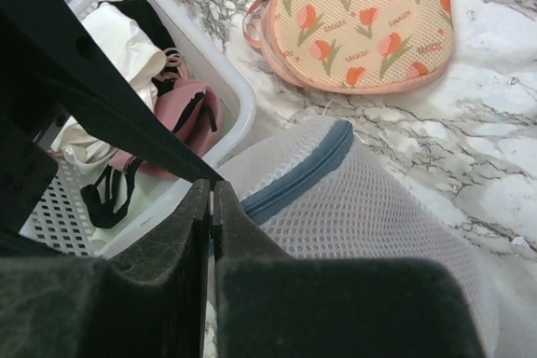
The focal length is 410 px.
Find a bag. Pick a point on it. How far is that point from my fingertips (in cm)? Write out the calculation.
Where the fingertips would meet: at (211, 187), depth ~ 14.9 cm
Bag: at (350, 32), depth ~ 41.0 cm
Ahead = object depth - fingertip depth = 41.0 - 14.9 = 26.1 cm
Right of the fingertips ~ 12.8 cm
Down from the fingertips ~ -12.5 cm
Distance = sqrt(ahead**2 + right**2 + down**2) = sqrt(26.1**2 + 12.8**2 + (-12.5)**2) = 31.6 cm
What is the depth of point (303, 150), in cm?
19.2
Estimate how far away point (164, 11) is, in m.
0.43
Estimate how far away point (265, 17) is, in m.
0.45
